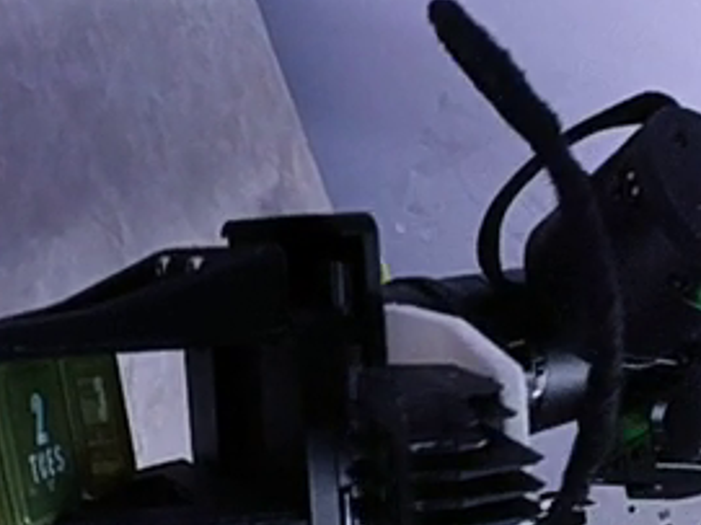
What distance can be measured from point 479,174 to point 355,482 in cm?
58.3

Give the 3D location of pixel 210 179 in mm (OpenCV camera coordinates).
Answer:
(-84, -49, 544)

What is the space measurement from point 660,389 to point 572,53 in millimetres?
516

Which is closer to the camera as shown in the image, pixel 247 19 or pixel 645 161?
pixel 645 161

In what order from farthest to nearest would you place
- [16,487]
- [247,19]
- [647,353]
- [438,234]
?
1. [438,234]
2. [247,19]
3. [647,353]
4. [16,487]

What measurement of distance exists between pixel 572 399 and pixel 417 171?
54.1 cm

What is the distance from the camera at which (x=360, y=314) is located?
0.234 metres

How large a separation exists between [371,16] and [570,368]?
1.838 feet

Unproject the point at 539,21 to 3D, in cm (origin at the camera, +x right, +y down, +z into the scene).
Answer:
(16.0, -19.8, 73.6)

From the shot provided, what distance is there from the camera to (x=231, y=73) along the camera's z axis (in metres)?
0.615

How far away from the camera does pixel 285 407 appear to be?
228 millimetres

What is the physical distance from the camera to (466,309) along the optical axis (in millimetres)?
267

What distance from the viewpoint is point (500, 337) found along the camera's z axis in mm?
269

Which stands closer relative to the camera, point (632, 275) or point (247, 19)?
point (632, 275)

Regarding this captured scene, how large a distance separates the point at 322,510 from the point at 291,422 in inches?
0.93

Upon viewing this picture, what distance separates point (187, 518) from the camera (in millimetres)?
218

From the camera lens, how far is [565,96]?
29.52 inches

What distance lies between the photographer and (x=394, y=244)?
2.700ft

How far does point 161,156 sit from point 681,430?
0.320 meters

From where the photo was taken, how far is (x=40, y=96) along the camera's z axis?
395 millimetres

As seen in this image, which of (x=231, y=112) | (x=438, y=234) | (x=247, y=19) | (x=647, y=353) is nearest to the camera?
(x=647, y=353)

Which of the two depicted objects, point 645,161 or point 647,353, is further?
point 647,353

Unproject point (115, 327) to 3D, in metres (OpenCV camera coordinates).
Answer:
(-0.055, 0.016, 0.209)
